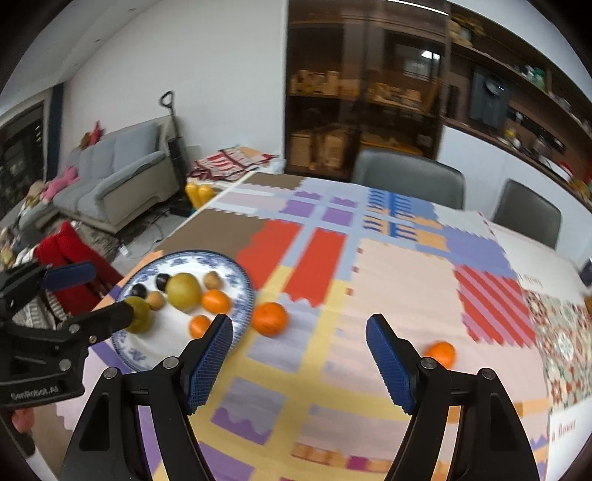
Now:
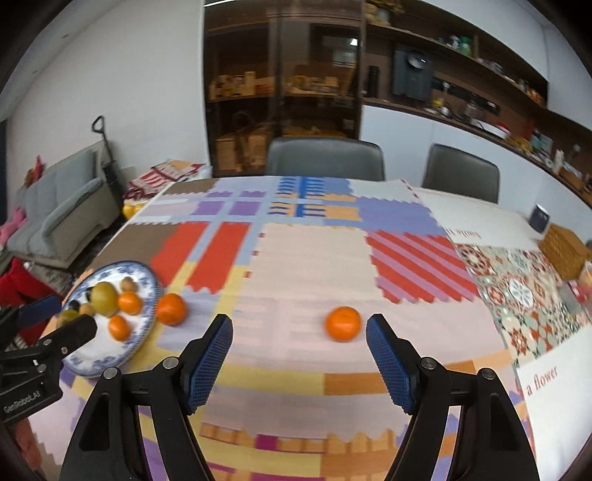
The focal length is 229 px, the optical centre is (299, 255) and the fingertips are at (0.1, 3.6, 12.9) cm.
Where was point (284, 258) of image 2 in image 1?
[383, 279]
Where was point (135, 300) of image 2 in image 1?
[223, 301]
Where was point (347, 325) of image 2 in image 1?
[445, 359]
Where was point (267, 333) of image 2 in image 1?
[368, 356]
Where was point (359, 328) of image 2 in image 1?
[452, 362]
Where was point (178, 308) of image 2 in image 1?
[281, 320]
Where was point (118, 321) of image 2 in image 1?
[202, 322]
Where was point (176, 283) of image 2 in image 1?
[270, 288]
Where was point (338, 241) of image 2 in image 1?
[430, 270]
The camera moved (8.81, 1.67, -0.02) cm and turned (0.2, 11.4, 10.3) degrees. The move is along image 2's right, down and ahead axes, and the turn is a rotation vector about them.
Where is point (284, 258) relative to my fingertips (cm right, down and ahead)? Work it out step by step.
Same point in image 1: (383, 279)
Lens distortion: too large to triangulate
Estimated depth ≈ 35.0 cm
Right of the camera = (x - centre x) × depth / focal length = (284 - 299) × 35.0 / 229 = -2.3 cm
Down from the camera = (y - centre y) × depth / focal length = (258 - 255) × 35.0 / 229 = 0.5 cm
Offset = (right, down, depth) - fingertips = (-2.3, 0.5, 35.0) - (0.1, 3.6, 12.9) = (-2.4, -3.1, 22.1) cm
Between the fingers? no
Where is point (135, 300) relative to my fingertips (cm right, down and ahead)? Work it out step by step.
Same point in image 1: (223, 301)
Lens distortion: too large to triangulate
Estimated depth ≈ 24.0 cm
Right of the camera ≈ -21.7 cm
Down from the camera ≈ 6.0 cm
Offset = (right, down, depth) - fingertips = (-21.7, 6.0, 24.0) - (0.1, 3.6, 12.9) = (-21.8, 2.4, 11.1) cm
Between the fingers? no
